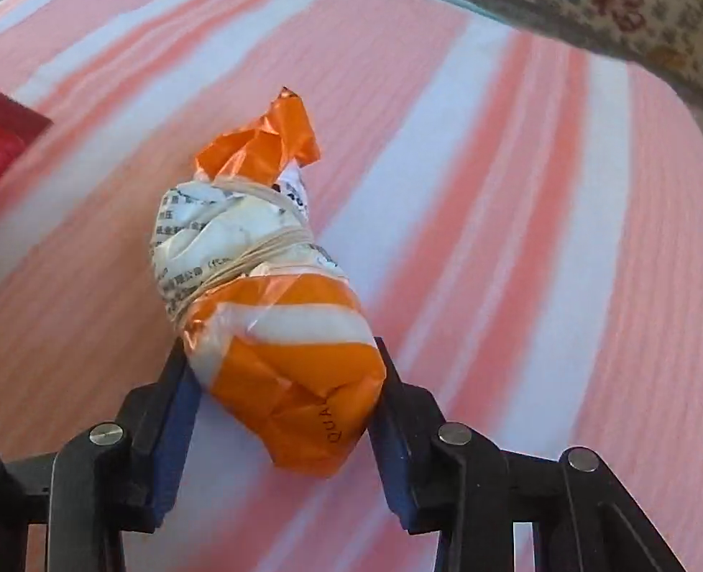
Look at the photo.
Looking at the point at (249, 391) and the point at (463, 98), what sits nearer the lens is the point at (249, 391).
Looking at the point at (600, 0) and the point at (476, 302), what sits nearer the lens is the point at (476, 302).
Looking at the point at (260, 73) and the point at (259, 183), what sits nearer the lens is the point at (259, 183).
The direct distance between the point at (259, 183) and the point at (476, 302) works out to 8 cm.
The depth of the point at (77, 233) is 14 cm.
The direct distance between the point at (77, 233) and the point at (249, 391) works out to 10 cm.
